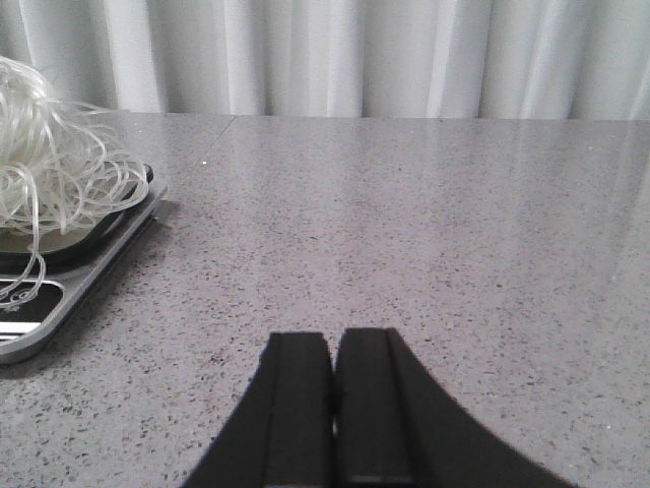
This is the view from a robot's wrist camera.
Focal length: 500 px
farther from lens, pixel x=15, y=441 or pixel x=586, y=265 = Pixel x=586, y=265
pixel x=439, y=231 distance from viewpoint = 0.371 m
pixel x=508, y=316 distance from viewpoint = 0.278 m
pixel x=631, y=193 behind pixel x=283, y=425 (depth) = 0.363 m
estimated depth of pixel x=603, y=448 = 0.200 m
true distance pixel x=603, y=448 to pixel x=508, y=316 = 0.087 m
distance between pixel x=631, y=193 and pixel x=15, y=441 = 0.474 m
